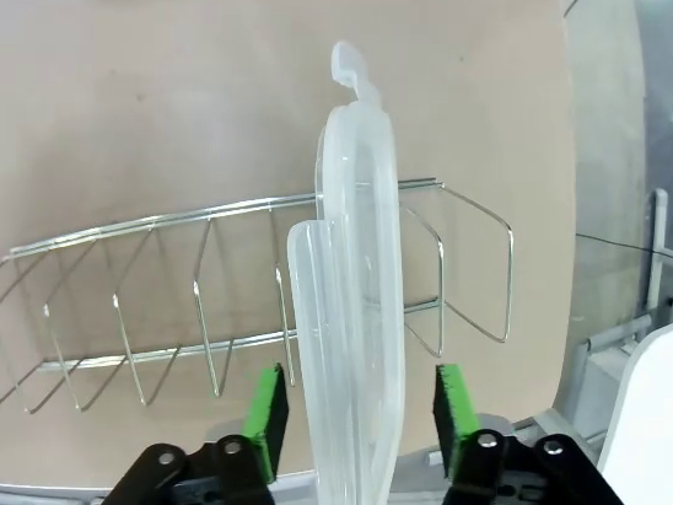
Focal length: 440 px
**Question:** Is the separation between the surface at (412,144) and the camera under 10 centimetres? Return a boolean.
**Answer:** false

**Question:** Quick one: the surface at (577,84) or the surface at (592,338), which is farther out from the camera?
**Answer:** the surface at (592,338)

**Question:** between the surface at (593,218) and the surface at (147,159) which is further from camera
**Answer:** the surface at (593,218)

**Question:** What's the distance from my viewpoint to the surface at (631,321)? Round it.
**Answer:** 151 centimetres

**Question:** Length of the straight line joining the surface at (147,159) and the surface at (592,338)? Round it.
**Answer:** 169 centimetres

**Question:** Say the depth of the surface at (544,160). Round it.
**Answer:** 30 centimetres

